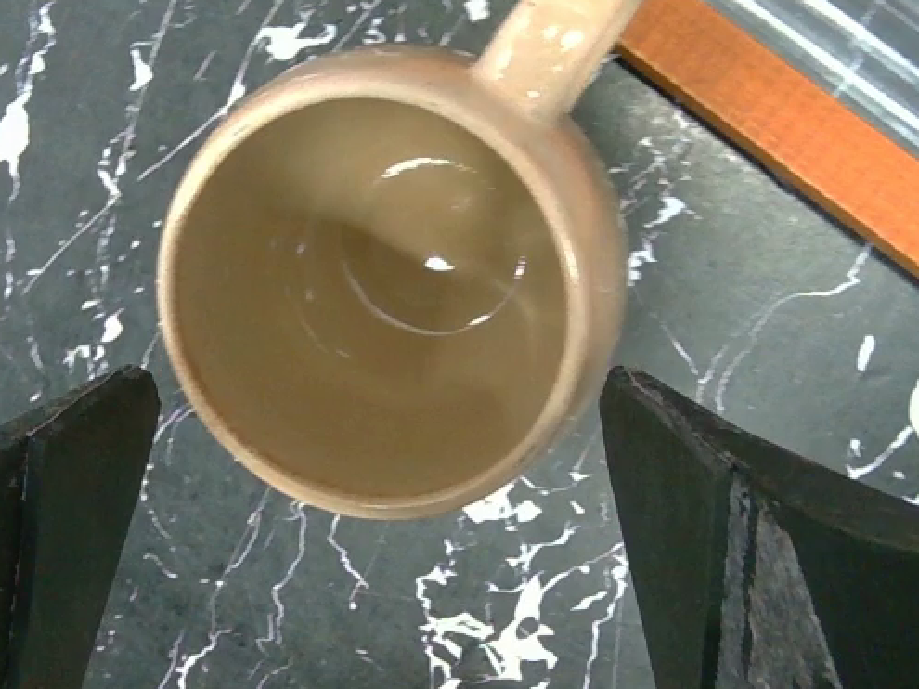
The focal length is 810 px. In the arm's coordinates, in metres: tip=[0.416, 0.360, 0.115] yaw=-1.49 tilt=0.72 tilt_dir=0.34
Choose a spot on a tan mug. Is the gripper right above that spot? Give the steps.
Tan mug: at (394, 253)
Going straight down, the gripper lands at: (444, 302)
Gap right in the picture ≈ -0.014 m
Gap up in the picture ≈ 0.013 m
Picture right, in the arm's axes = (cos(yaw), sin(yaw)) = (cos(-1.49), sin(-1.49)) = (0.081, -0.997)
Picture up, in the arm's axes = (-sin(yaw), cos(yaw)) = (0.997, 0.081)
Move = gap right · picture right + gap up · picture up = -0.014 · (0.081, -0.997) + 0.013 · (0.997, 0.081) = (0.012, 0.015) m
Target = tip + move = (0.416, 0.360) + (0.012, 0.015) = (0.428, 0.375) m
Length of the move = √(0.012² + 0.015²) = 0.019 m
Lined up (within 0.02 m)? 0.019 < 0.02, so yes
